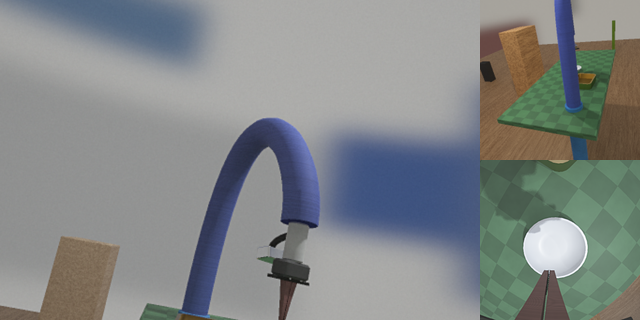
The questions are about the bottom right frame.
Right now, the bowl at (x=555, y=246) is 0.091m from the gripper tips.
